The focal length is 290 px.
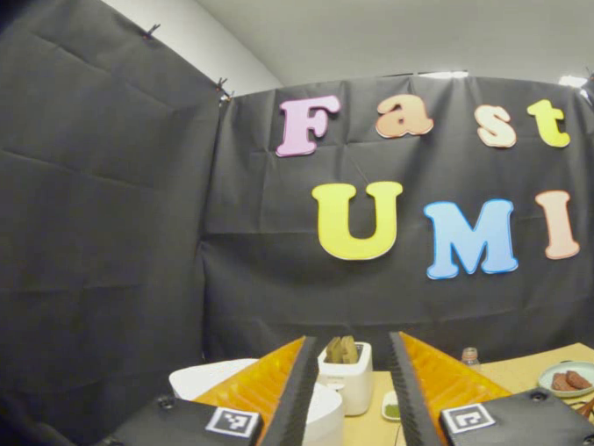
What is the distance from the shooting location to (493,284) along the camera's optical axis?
2.638 ft

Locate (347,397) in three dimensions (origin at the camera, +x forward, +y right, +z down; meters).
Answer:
(0.515, 0.091, 0.451)

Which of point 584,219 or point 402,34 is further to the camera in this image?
point 402,34

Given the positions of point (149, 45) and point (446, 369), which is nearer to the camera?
point (446, 369)

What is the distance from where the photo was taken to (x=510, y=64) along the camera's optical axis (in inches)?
73.43

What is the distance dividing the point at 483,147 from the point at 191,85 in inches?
55.86

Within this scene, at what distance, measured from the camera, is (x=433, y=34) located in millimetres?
1833

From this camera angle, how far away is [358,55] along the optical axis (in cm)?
240.5

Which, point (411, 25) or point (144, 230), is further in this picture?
point (411, 25)

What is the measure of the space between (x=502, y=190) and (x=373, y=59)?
2418mm

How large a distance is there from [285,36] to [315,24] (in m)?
0.344

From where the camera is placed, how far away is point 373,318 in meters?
0.946

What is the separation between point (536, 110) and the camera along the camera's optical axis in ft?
2.742

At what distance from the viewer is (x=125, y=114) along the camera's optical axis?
87.9 cm

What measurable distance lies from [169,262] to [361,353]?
81.8 centimetres

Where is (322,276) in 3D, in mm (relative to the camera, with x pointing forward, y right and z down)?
(1037, 91, 228)

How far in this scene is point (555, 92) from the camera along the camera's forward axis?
80.1 cm
